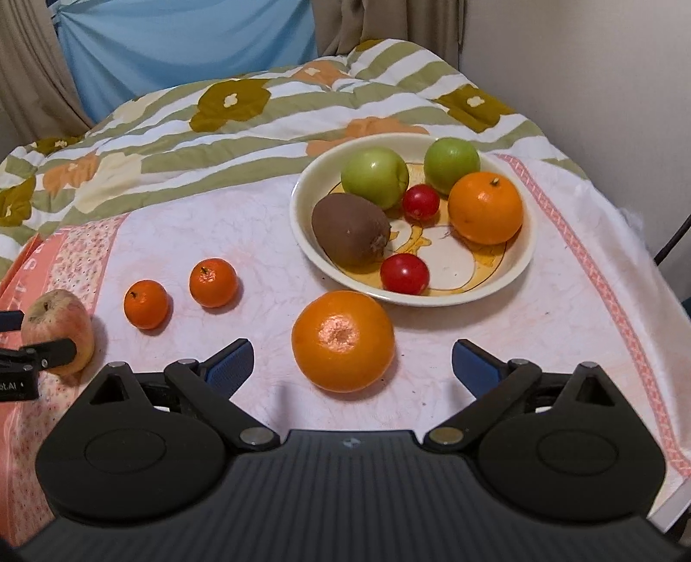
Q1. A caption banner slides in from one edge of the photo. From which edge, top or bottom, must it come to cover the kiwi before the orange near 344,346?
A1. top

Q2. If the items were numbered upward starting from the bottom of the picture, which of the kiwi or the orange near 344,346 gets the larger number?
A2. the kiwi

